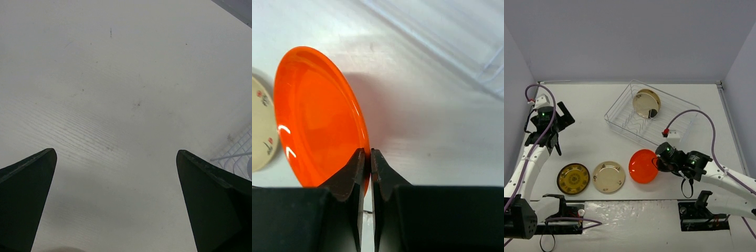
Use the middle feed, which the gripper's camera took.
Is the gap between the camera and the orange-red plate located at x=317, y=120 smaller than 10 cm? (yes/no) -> no
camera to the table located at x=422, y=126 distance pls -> The depth is 24.7 cm.
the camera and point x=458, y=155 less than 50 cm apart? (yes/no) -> yes
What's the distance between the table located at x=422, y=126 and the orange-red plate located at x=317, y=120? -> My estimate is 12.1 cm.
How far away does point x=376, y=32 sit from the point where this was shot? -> Roughly 23.7 cm.
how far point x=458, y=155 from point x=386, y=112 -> That's roughly 9.8 cm.
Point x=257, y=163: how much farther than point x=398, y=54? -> Roughly 6.0 cm.
